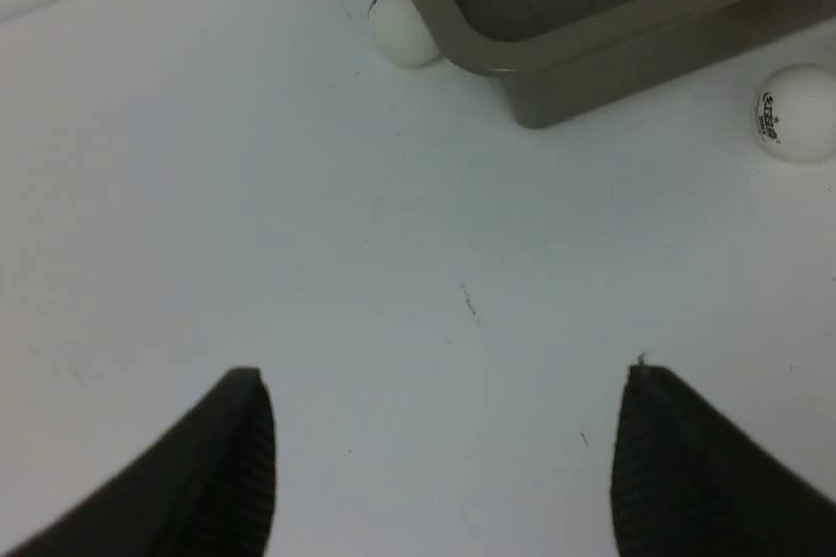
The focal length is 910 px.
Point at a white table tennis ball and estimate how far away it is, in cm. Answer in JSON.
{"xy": [804, 97], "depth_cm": 36.9}
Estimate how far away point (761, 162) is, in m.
0.399
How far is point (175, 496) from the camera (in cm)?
8.3
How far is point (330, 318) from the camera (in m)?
0.388
